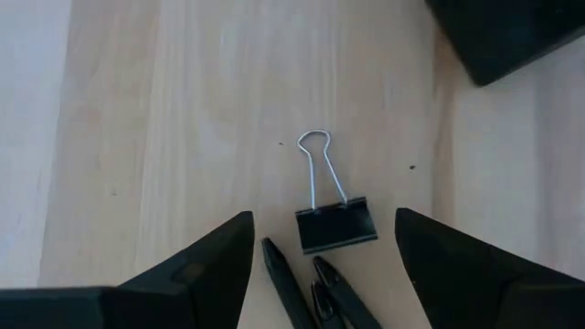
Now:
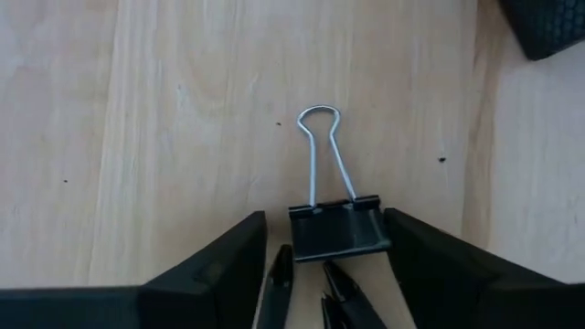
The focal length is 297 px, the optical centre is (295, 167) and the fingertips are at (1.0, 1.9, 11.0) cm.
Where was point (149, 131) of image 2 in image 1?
[180, 153]
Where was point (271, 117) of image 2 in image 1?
[274, 139]
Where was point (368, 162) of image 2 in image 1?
[354, 171]
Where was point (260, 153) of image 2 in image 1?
[268, 167]
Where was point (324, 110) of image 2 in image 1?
[318, 133]
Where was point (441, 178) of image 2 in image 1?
[412, 181]
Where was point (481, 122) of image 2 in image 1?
[442, 136]
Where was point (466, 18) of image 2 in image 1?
[426, 56]
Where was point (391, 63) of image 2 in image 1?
[369, 94]
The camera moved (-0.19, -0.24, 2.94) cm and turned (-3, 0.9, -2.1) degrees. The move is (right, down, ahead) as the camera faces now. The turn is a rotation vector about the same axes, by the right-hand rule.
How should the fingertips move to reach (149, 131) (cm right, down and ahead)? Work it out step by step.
Same point in image 1: (180, 153)
Lens distortion: small
With the camera's turn undone = (180, 153) rotated by (3, -0.9, 2.1) degrees = (175, 133)
Disparity in x = 175 - 149 = 26 px
Pixels from centre = 175 - 295 = -120 px
Depth = (focal length * move right - pixels from centre * move ahead) / disparity = (297 * (-0.19) - (-120) * 2.94) / 26 = (-56.43 - (-352.8)) / 26 = 296.37 / 26 = 11.4 cm
Right of the camera = (x - centre x) * depth / focal length = (149 - 295) * 11.4 / 297 = -5.6 cm
Down from the camera = (y - centre y) * depth / focal length = (131 - 167) * 11.4 / 297 = -1.4 cm
From the fingertips = (right, down, depth) - fingertips = (-5.6, -1.4, 11.4) - (1.0, 1.9, 11.0) = (-6.6, -3.3, 0.4) cm
Between the fingers? no
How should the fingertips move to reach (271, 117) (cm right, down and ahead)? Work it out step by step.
Same point in image 1: (274, 139)
Lens distortion: small
With the camera's turn undone = (274, 139) rotated by (3, -0.9, 2.1) degrees = (270, 122)
Disparity in y = 122 - 117 = 5 px, too small to triangulate
Depth by eye ~ 11.3 cm
Right of the camera = (x - centre x) * depth / focal length = (271 - 295) * 11.3 / 297 = -0.9 cm
Down from the camera = (y - centre y) * depth / focal length = (117 - 167) * 11.3 / 297 = -1.9 cm
From the fingertips = (right, down, depth) - fingertips = (-0.9, -1.9, 11.3) - (1.0, 1.9, 11.0) = (-1.9, -3.8, 0.3) cm
Between the fingers? no
